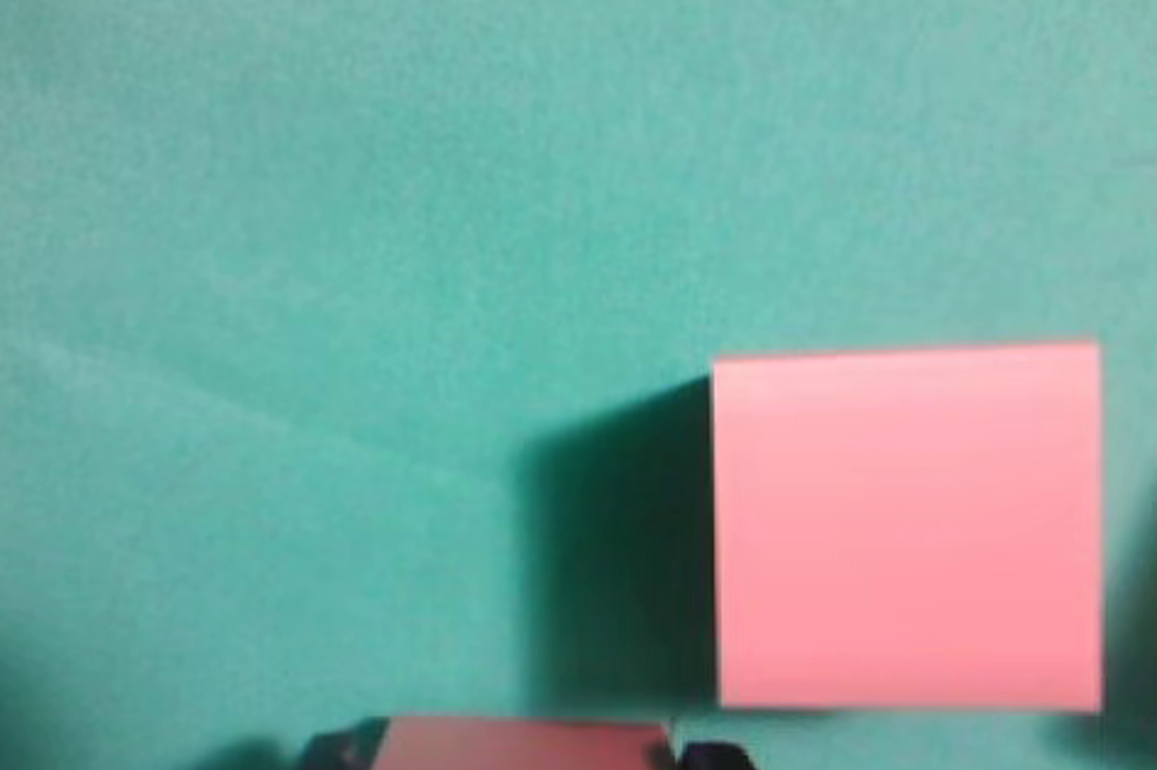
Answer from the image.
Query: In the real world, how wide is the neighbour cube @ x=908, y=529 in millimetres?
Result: ~31mm.
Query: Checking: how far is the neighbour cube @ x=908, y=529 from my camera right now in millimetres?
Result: ~99mm.
